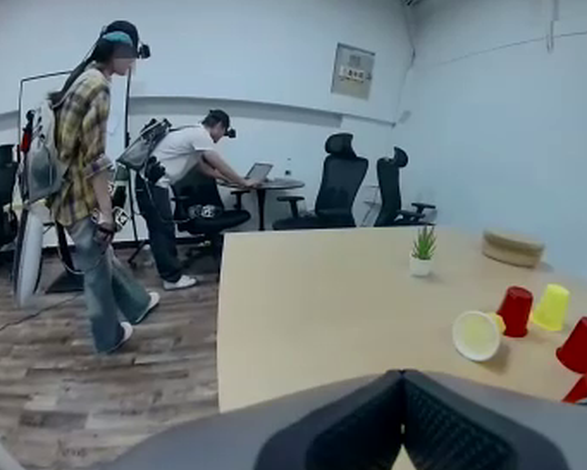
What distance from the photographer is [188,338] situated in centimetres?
151.5

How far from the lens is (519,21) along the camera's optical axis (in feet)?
3.759

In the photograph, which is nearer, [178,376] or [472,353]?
[472,353]

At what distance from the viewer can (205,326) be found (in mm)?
1622

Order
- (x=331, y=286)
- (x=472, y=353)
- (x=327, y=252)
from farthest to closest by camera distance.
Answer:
(x=327, y=252), (x=331, y=286), (x=472, y=353)

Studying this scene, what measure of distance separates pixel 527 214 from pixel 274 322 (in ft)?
6.098

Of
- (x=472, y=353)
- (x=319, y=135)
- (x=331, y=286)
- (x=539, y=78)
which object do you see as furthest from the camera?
(x=319, y=135)

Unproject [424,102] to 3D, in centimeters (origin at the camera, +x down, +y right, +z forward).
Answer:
(-145.9, 128.6, 235.2)

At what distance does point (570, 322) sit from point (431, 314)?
31.8 cm

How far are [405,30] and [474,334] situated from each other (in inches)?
136.79

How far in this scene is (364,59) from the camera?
8.232 feet

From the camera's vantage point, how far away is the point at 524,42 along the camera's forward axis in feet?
3.750

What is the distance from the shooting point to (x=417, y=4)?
7.472 feet

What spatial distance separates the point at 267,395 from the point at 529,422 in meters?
0.292

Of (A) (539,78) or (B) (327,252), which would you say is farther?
(A) (539,78)

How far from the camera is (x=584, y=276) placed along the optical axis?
88.6 cm

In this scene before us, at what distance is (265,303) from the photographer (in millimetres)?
479

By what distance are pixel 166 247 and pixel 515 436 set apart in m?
2.153

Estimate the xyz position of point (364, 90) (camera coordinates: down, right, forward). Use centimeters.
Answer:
(-162.3, 68.1, 262.8)

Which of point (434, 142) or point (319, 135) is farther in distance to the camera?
point (319, 135)

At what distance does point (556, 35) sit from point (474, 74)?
798 millimetres

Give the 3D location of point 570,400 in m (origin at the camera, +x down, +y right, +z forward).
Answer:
(0.186, 0.274, 0.138)

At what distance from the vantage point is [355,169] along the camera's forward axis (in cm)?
197.5
